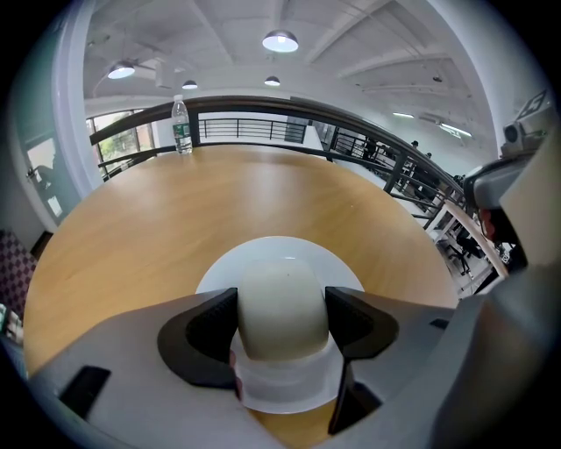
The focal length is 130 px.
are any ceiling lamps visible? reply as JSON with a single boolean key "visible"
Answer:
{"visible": true}
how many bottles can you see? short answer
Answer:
one
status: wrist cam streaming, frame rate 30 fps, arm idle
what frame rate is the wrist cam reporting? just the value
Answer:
30 fps
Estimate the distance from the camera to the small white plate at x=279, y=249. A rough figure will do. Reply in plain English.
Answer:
Seen from the camera, the small white plate at x=279, y=249 lies at a depth of 14 cm.
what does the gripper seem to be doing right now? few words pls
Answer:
picking or placing a pale object
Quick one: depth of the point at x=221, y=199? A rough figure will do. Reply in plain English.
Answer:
The depth of the point at x=221, y=199 is 21 cm.
